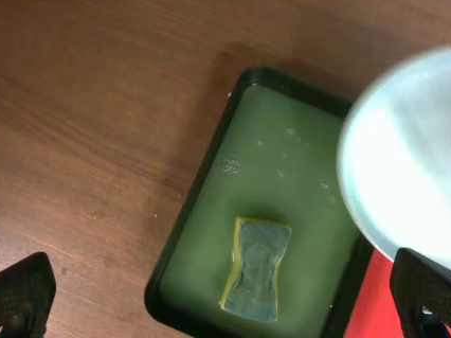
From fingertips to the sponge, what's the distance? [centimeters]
Approx. 25.5 cm

